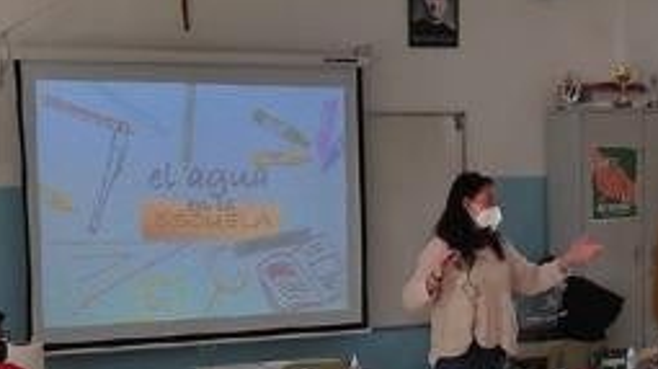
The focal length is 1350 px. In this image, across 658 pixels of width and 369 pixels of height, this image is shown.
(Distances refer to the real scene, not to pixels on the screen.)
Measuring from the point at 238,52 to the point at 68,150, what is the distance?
3.37 feet

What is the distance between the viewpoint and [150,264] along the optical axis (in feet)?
22.9

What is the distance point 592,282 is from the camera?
24.8 ft

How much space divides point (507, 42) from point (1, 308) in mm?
3205

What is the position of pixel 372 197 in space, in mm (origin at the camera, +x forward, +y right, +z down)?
(7531, 245, 72)

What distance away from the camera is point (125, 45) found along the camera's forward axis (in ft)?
22.9

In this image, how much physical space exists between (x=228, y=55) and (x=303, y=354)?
1661 millimetres

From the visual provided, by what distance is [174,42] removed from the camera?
7.08 meters

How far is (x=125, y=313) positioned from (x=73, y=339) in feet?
0.93

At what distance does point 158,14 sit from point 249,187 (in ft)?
3.29

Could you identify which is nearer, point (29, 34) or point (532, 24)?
point (29, 34)

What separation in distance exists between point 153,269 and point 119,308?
26cm

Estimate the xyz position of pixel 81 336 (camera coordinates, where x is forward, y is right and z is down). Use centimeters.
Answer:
(682, -121, 75)

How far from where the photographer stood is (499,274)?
231 inches

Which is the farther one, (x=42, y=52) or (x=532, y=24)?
(x=532, y=24)

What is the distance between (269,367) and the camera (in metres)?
6.43

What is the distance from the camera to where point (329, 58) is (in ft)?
24.1

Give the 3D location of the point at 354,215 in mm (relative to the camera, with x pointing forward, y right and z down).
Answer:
(7396, 143, 169)

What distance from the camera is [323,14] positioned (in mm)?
7397

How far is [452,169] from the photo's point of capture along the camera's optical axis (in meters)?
7.74
